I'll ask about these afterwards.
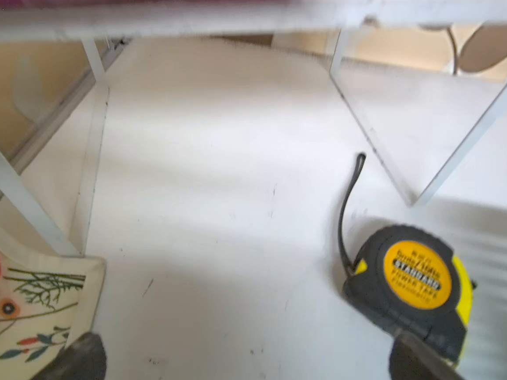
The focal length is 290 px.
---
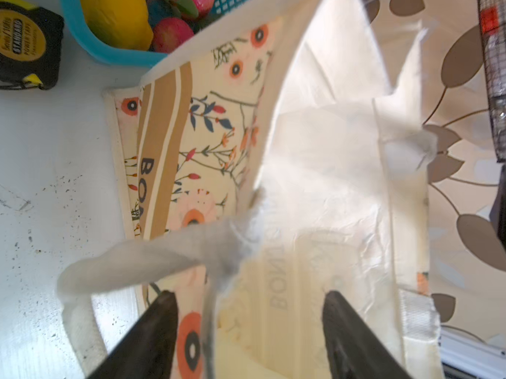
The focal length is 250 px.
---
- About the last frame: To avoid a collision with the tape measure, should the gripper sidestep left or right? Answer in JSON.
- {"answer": "right"}
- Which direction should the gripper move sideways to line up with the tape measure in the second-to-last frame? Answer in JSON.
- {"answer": "right"}
